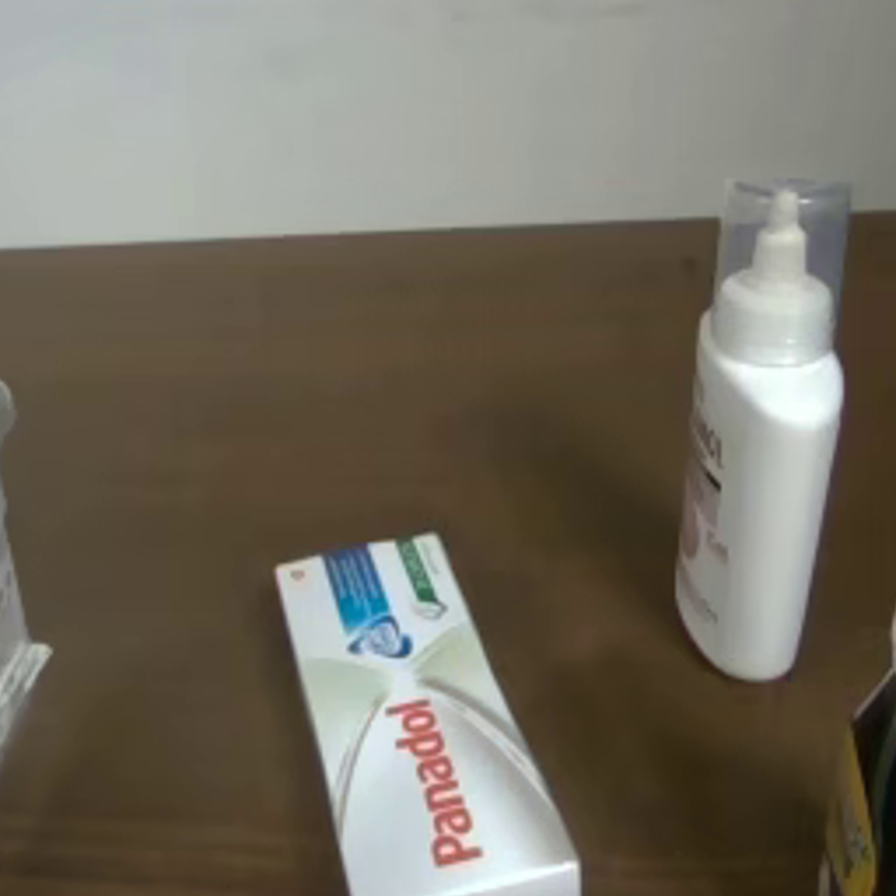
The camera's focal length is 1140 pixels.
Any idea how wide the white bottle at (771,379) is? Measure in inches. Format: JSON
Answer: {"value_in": 1.3}
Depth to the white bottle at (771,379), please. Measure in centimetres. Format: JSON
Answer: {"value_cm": 28.1}
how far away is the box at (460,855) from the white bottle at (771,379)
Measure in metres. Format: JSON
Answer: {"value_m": 0.136}
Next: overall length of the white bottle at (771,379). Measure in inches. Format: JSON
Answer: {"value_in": 5.5}
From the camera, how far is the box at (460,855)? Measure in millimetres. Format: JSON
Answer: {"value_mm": 256}
